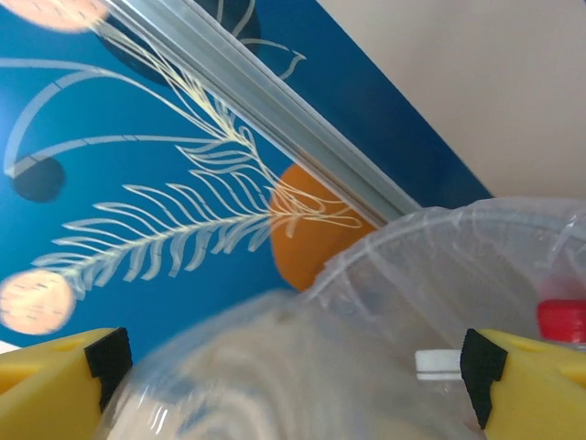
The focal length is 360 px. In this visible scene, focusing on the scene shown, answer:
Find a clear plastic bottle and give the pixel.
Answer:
(275, 385)

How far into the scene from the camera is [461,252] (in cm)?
21.8

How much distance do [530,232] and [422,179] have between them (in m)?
0.16

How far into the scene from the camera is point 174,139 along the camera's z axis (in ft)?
1.01

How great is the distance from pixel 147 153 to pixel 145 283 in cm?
11.0

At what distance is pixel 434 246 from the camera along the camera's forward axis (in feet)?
0.74

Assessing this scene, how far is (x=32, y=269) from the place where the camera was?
0.888ft

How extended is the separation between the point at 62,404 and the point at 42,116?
0.27 m

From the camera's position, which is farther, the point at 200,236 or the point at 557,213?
the point at 200,236

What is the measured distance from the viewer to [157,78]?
0.30 m

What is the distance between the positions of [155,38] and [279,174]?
0.16 meters

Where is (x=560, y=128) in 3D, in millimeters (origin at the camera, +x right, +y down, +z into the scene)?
(145, -49, 192)

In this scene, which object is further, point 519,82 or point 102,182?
point 102,182

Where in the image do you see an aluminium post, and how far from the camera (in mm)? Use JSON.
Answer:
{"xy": [275, 110], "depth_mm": 320}

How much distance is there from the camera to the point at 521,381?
0.07 m

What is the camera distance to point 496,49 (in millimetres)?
170

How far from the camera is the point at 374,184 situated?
367 millimetres

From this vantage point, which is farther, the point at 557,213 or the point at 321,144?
the point at 321,144

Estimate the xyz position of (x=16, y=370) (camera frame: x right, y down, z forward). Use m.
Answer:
(-0.055, 0.030, 0.071)
